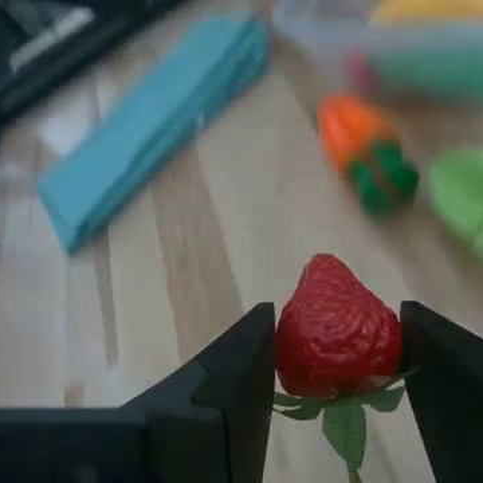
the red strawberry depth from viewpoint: 3.7 inches
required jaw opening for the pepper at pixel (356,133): 1.4 inches
